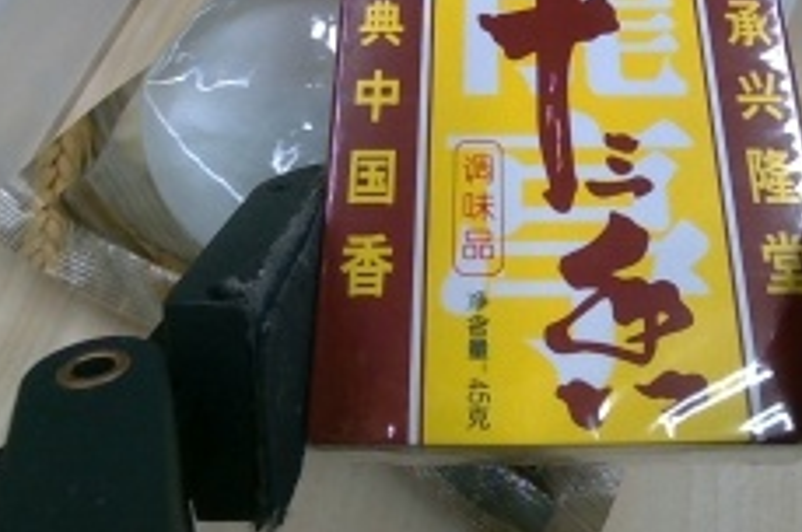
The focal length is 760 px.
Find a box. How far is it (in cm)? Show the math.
Position in the image: (576, 288)
Edge pixels: (337, 101), (796, 101)
Size in the image = 796 − 337 = 459 px
Real size ≈ 5.6 cm
Distance from the camera = focal length × real size ÷ size in the image = 760 × 5.6 ÷ 459 = 9.3 cm
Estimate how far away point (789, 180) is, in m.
0.09
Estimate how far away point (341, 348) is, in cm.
8.3
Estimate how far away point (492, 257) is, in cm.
8.6
